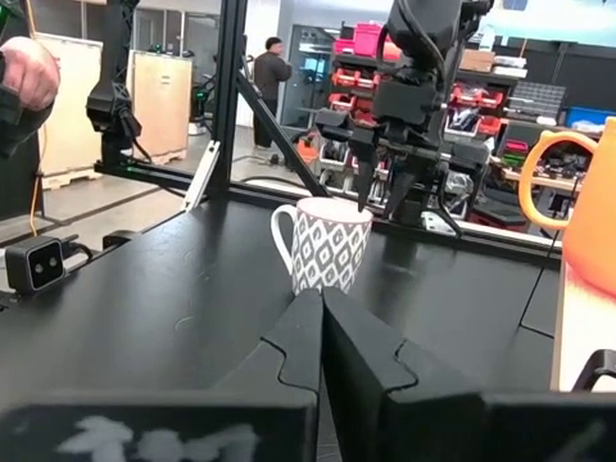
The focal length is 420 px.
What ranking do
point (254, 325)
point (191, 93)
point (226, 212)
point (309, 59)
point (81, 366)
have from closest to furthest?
1. point (81, 366)
2. point (254, 325)
3. point (226, 212)
4. point (191, 93)
5. point (309, 59)

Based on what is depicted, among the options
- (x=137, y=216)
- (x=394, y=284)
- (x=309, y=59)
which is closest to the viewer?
(x=394, y=284)

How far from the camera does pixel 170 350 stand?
35.7 cm

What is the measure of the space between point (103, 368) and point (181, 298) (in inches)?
4.99

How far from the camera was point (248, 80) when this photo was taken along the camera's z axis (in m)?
0.687

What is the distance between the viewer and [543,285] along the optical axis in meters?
0.612

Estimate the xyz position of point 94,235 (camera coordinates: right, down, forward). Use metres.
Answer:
(-1.230, 0.026, 2.281)

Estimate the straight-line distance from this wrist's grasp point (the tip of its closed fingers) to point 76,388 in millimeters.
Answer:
277

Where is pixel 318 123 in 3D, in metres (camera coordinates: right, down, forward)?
(0.011, -0.120, 0.465)

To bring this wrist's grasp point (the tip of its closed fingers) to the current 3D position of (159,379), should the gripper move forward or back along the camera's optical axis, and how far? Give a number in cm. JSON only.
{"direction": "forward", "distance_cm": 21.2}

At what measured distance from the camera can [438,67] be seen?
0.423 m

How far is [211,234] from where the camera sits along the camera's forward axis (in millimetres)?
604

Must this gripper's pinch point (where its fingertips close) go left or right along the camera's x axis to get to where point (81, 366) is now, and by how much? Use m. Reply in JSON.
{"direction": "left", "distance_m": 0.186}

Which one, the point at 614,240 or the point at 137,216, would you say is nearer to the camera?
the point at 614,240

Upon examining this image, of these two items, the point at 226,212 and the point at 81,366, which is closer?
the point at 81,366

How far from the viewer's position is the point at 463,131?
1860 millimetres

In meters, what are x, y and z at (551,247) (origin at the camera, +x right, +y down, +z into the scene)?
(0.399, 0.026, 0.706)

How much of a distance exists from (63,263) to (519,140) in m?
2.279

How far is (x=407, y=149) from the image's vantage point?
44.6 centimetres

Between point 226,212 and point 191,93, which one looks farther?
point 191,93

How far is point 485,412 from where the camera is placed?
0.036m

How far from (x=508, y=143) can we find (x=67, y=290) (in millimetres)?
2196

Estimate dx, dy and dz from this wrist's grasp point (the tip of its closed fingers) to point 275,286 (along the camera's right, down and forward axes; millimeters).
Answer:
(-43, 48, 384)

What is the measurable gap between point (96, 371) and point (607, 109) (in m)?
4.041

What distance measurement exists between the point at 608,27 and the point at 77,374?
4427mm

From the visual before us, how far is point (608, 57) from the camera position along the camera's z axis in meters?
3.298

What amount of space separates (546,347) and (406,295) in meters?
0.155
